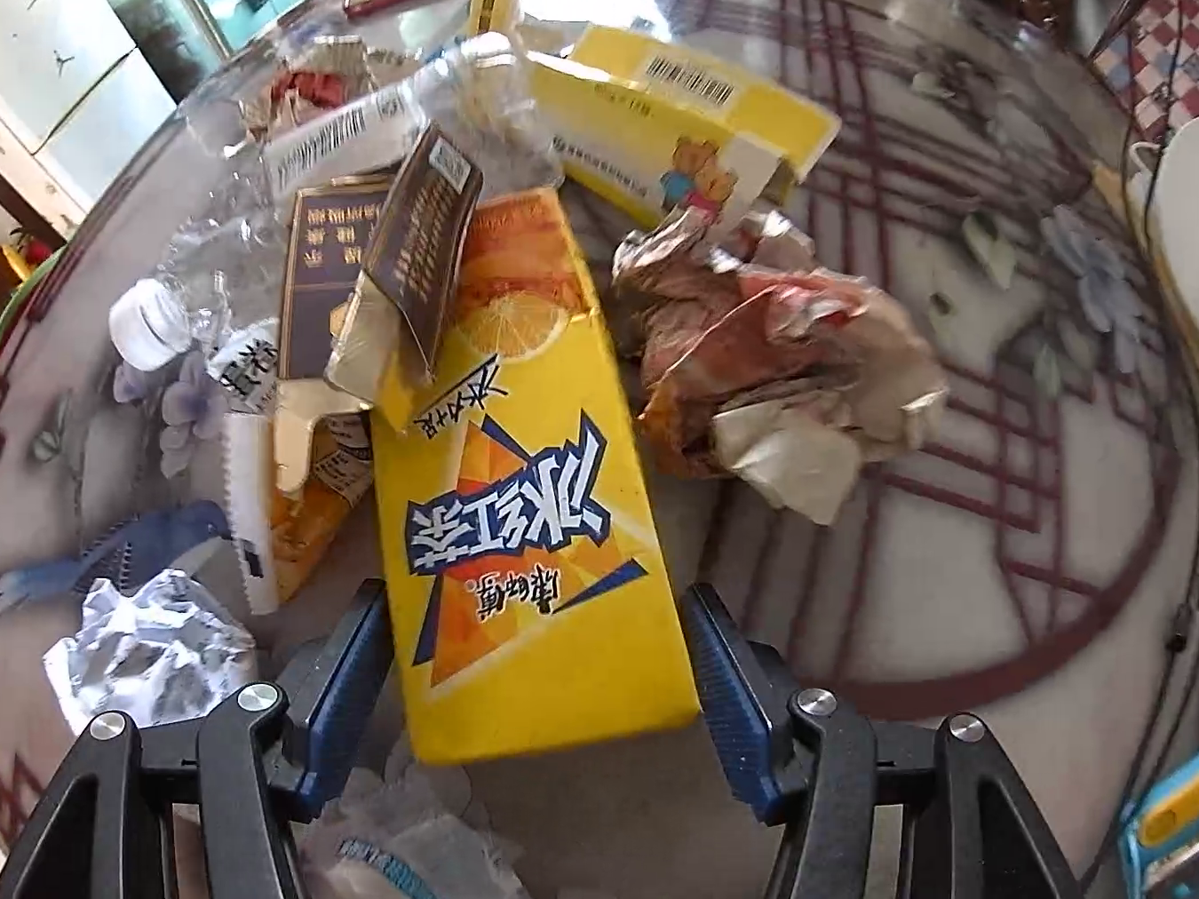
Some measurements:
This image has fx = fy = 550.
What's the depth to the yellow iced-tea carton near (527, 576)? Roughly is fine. Roughly 10 centimeters
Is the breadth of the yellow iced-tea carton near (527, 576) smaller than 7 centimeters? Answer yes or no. Yes
